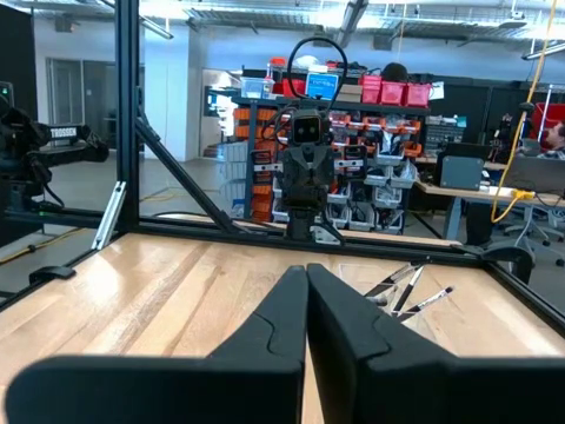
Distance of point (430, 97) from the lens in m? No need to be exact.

Approx. 2.1 m.

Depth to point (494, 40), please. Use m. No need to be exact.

Approx. 4.5 m.

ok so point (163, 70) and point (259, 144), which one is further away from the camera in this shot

Point (163, 70).

